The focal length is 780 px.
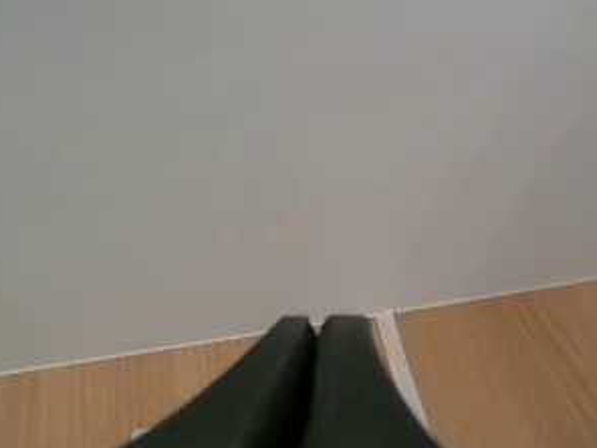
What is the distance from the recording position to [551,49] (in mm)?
416

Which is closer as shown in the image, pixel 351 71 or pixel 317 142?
pixel 351 71

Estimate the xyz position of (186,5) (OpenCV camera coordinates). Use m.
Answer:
(-0.052, -0.102, 0.367)

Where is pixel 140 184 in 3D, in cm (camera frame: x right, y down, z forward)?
(-8.5, -2.2, 44.3)

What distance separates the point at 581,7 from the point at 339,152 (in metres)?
0.16

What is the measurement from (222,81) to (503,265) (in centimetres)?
25.4

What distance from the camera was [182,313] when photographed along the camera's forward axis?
527 mm

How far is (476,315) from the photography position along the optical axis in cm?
55.4

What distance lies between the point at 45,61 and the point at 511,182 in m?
0.28

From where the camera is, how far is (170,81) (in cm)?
39.7

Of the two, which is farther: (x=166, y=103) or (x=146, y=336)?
(x=146, y=336)

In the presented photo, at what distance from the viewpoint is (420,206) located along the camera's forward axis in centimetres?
49.0

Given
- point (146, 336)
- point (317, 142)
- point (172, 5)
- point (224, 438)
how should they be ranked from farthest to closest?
point (146, 336) → point (317, 142) → point (172, 5) → point (224, 438)

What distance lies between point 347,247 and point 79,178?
6.62 inches

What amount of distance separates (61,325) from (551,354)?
31.7 cm

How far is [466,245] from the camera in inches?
20.59

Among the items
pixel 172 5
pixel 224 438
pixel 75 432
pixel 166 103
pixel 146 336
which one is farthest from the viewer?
pixel 146 336

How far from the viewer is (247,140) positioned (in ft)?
1.42

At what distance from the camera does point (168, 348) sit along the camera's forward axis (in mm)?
549

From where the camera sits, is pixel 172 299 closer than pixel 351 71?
No

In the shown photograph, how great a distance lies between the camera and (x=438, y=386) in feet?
1.68

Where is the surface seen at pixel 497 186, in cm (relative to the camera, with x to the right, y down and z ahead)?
(12.6, -2.3, 48.8)

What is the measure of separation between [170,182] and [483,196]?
0.634 ft
